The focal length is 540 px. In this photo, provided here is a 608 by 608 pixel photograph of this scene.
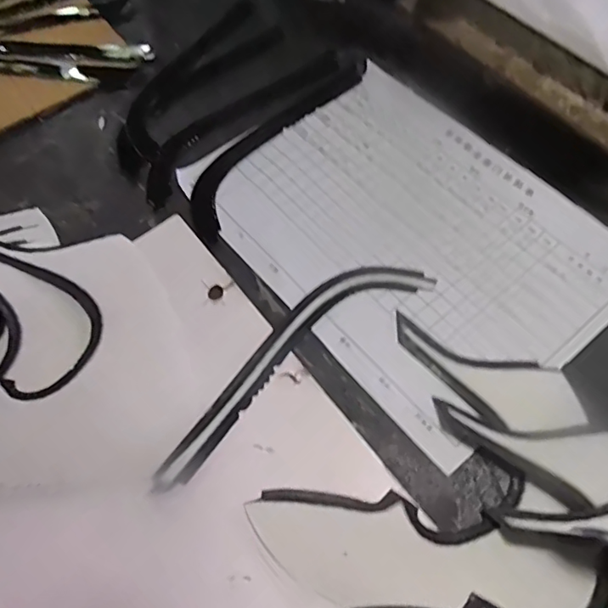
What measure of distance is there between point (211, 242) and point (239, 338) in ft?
0.263

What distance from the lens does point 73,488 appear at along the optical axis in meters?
0.303

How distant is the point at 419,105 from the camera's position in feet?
1.470

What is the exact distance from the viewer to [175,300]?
1.179 ft

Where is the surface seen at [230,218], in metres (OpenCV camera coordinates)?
(-0.055, -0.063, 0.397)

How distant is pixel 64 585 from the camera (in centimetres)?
28.3

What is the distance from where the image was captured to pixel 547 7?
0.390 metres

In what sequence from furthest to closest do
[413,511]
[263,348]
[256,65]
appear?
1. [256,65]
2. [263,348]
3. [413,511]

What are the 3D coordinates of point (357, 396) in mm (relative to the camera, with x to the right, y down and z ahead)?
(33, 57, 332)

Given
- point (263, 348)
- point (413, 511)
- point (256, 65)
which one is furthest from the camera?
point (256, 65)

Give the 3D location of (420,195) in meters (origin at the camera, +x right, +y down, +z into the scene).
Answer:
(0.087, -0.081, 0.406)

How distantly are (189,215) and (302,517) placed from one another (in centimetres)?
22.7

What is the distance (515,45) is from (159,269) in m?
0.312

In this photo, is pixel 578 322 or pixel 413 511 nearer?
pixel 413 511

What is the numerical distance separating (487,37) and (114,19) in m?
0.343

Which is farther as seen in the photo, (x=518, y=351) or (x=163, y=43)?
(x=163, y=43)

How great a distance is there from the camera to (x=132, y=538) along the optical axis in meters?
0.292

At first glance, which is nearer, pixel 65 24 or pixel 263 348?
pixel 263 348

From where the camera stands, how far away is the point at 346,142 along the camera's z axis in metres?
0.432

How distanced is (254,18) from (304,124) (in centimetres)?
14.5

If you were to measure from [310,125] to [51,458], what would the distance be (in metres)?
0.310

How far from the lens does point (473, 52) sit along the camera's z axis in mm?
414

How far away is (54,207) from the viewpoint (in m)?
0.410
